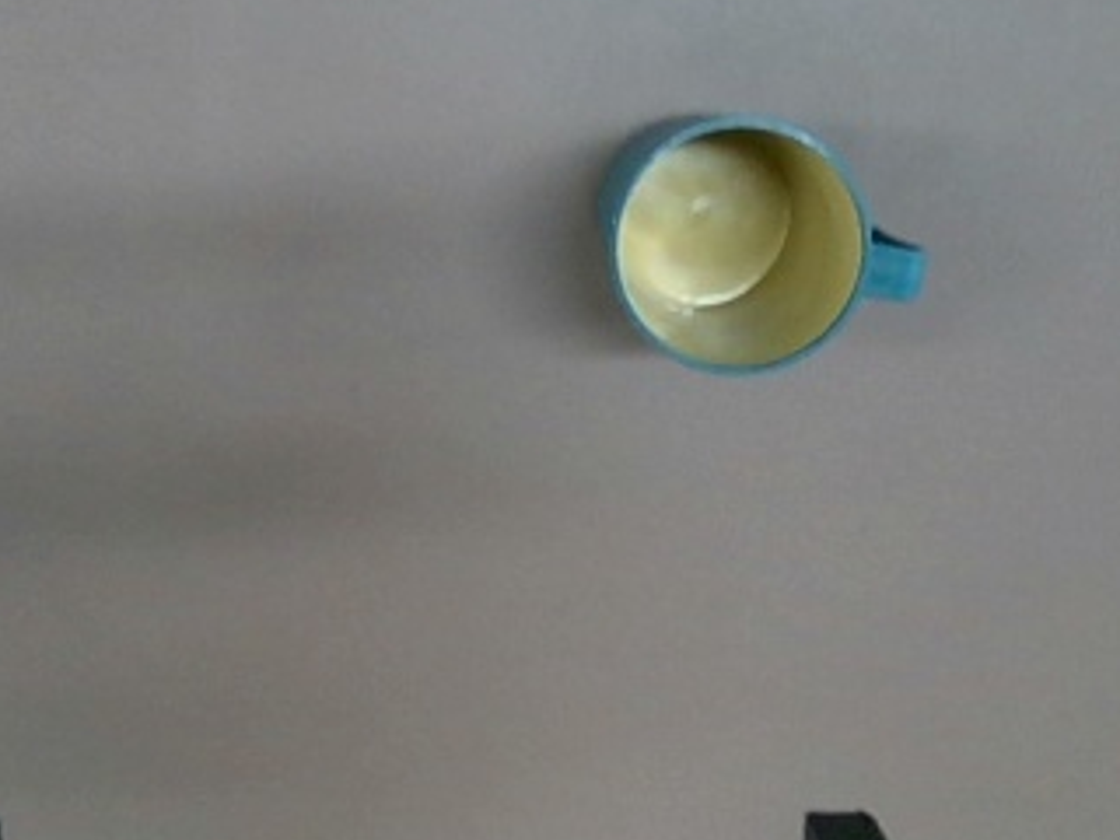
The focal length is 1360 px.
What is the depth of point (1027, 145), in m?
0.51
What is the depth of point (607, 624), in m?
0.55
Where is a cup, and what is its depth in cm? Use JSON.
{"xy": [747, 250], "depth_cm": 51.9}
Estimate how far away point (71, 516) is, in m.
0.54
